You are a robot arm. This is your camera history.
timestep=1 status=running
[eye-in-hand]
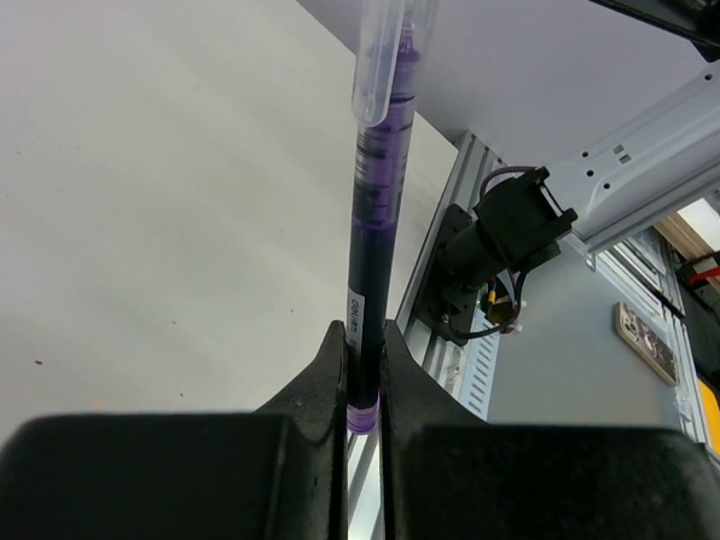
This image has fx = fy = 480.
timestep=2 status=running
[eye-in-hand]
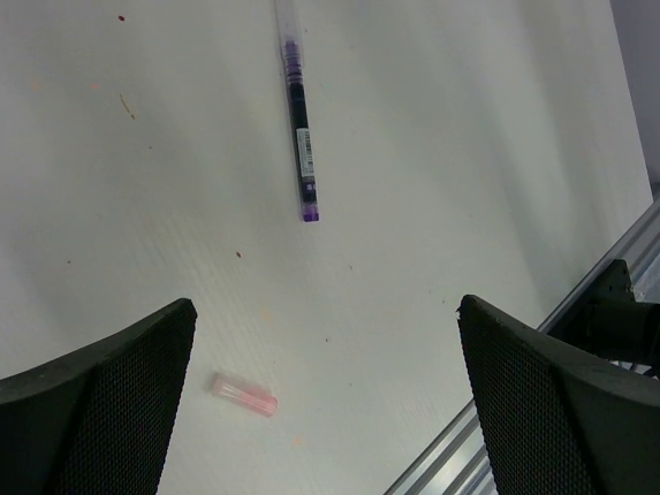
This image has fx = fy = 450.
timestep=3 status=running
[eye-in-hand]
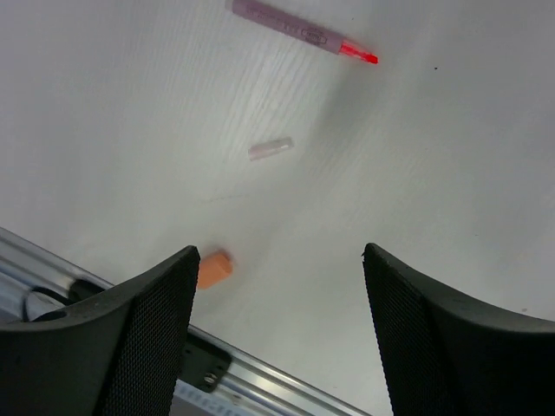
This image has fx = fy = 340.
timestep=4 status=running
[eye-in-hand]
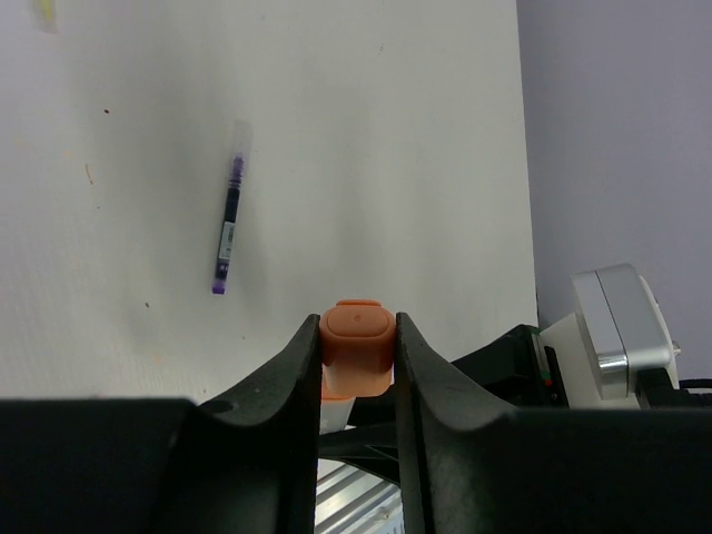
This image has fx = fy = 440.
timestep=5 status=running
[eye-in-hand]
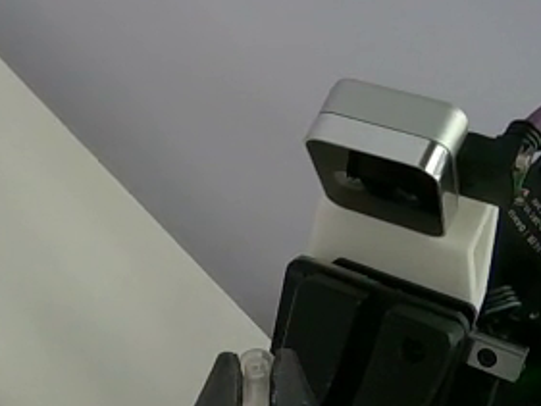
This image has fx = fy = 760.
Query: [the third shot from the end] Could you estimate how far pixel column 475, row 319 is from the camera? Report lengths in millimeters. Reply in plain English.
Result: Approximately 70 millimeters.
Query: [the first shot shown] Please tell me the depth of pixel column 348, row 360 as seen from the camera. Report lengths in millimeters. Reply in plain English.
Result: Somewhere near 120 millimeters.
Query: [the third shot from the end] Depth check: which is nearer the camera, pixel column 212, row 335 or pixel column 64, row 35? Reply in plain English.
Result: Pixel column 64, row 35, I think.
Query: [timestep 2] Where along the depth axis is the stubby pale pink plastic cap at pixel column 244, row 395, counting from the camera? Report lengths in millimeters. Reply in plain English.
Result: It's 261 millimeters away.
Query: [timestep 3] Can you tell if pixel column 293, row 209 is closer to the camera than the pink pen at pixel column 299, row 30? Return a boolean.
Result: false
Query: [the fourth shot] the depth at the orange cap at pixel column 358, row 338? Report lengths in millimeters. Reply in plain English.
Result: Maybe 128 millimeters.
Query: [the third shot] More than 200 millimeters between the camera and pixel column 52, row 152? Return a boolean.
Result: true
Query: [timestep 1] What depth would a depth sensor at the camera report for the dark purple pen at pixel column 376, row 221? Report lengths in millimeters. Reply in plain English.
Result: I'd say 97 millimeters.
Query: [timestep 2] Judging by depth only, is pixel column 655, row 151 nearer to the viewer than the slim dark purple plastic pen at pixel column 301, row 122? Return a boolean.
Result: false
